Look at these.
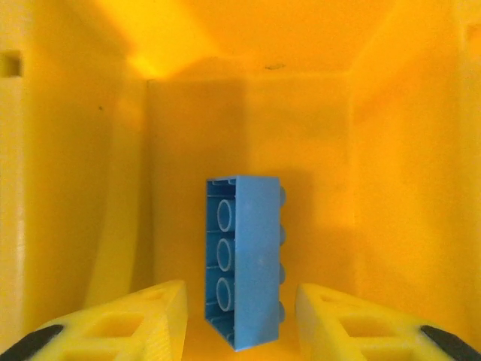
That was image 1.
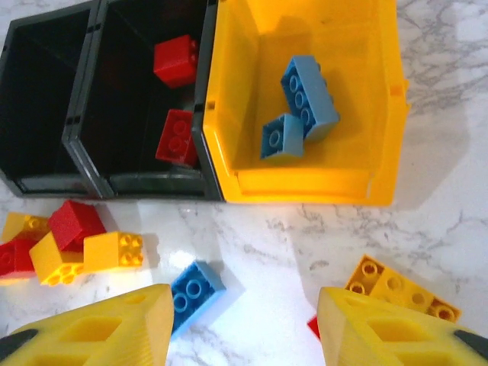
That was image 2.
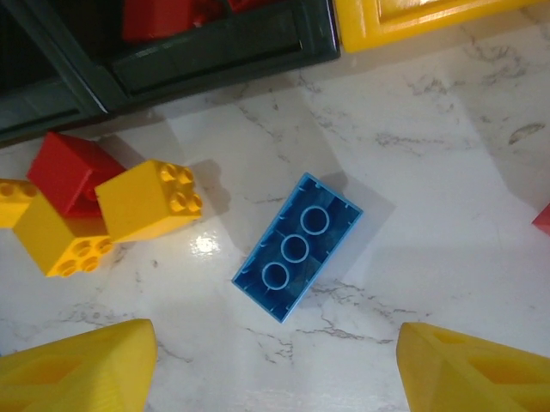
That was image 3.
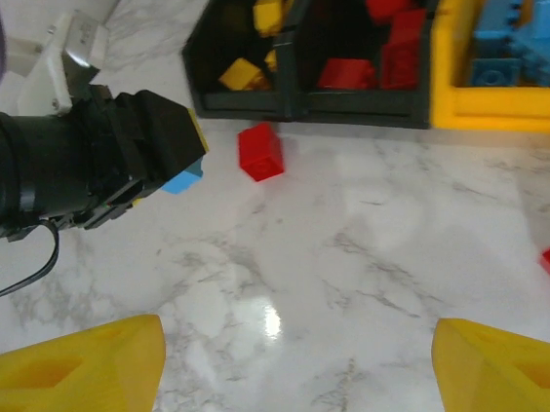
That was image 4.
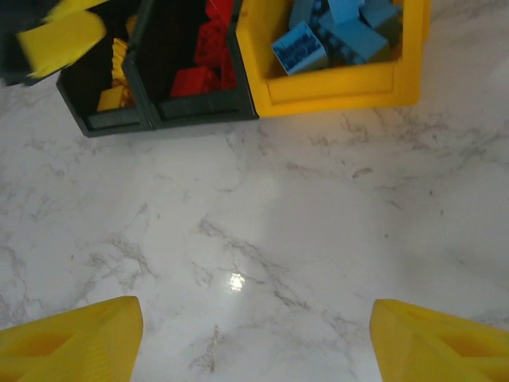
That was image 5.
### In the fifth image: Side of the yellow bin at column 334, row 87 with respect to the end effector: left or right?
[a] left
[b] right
[b] right

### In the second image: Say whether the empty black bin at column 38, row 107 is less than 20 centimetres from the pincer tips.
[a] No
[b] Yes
[a] No

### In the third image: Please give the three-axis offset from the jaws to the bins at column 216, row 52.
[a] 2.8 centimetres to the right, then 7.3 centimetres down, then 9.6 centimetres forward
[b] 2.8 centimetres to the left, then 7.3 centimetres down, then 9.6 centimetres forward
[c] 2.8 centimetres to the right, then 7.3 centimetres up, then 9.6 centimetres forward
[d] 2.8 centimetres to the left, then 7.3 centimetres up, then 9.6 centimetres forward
[d] 2.8 centimetres to the left, then 7.3 centimetres up, then 9.6 centimetres forward

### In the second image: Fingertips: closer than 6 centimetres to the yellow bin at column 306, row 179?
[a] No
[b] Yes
[a] No

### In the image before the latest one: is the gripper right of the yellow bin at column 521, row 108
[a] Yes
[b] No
[b] No

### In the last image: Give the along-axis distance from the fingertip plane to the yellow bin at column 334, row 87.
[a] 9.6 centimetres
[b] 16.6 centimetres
[b] 16.6 centimetres

